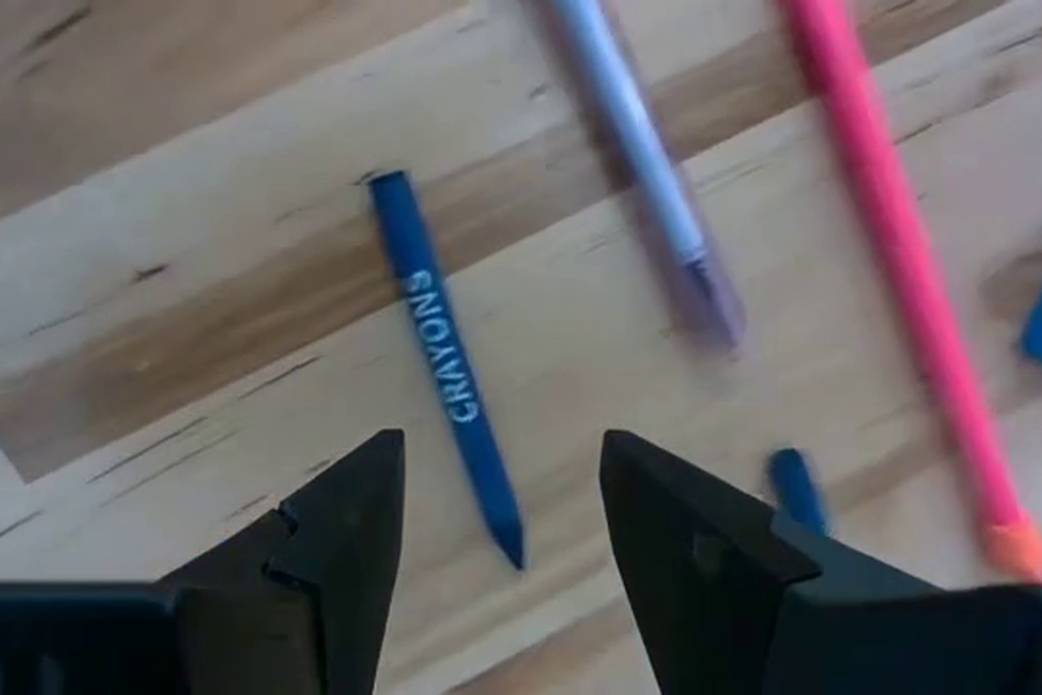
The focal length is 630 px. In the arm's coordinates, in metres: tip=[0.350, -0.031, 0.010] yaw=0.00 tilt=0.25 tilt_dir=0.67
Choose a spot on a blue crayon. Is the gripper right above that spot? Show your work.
Blue crayon: at (448, 402)
Spot straight below the gripper: (485, 425)
Error right in the image ≈ -0.008 m
Error up in the image ≈ 0.005 m
Image right, in the arm's axes = (cos(yaw), sin(yaw)) = (cos(0.00), sin(0.00)) = (1.000, 0.000)
Image up, in the arm's axes = (-sin(yaw), cos(yaw)) = (0.000, 1.000)
Move = error right × image right + error up × image up = -0.008 × (1.000, 0.000) + 0.005 × (0.000, 1.000) = (-0.008, 0.005) m
Goal = tip + move = (0.350, -0.031) + (-0.008, 0.005) = (0.342, -0.026) m
Length of the move = √((-0.008)² + 0.005²) = 0.009 m
Lined up (within 0.02 m)? 0.009 < 0.02, so yes
